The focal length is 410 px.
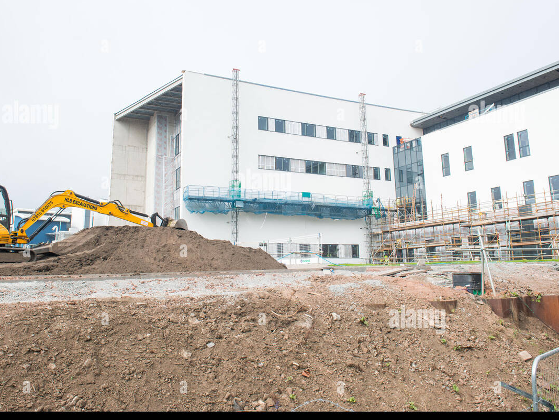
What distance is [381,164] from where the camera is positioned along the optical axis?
4013cm

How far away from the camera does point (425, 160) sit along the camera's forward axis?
37803 mm

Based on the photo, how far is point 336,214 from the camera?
121 ft

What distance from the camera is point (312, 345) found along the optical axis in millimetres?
7331

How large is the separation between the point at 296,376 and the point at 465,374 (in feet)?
11.6

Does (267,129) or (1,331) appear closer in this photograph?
(1,331)

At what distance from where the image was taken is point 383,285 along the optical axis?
35.2ft

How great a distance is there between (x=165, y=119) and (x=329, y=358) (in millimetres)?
34924

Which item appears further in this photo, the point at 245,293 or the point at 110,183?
the point at 110,183

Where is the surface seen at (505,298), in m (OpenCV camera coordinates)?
(6.01, 2.33, 11.14)

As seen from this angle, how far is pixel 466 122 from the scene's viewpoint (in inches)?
1344

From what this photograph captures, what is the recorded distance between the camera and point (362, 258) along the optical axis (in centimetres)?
3766

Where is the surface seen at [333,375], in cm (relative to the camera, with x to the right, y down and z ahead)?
(88, 272, 682)

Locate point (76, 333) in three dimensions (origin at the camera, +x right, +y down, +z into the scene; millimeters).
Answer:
(-3075, 1867, 6074)

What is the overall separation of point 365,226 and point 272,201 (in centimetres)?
1050

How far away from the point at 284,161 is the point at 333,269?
65.1 feet

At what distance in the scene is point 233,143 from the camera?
33.5m

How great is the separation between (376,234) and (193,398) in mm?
34299

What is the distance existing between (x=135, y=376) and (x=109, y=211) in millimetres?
11746

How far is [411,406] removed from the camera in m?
6.78
